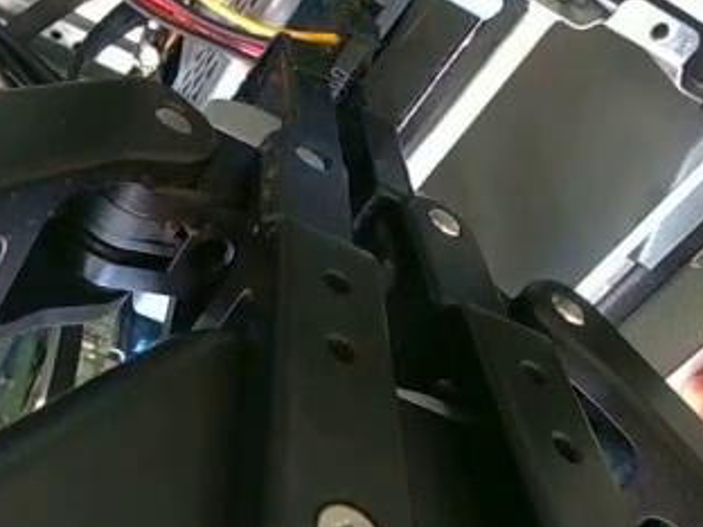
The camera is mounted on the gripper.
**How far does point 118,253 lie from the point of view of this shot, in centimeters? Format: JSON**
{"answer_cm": 10.7}

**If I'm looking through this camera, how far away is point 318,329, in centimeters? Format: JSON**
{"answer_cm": 8.4}

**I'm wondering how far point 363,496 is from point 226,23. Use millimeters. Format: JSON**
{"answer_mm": 110}

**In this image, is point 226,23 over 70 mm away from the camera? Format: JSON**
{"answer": true}

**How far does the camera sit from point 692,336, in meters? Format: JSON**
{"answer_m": 0.183}

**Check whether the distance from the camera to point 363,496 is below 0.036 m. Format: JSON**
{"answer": false}

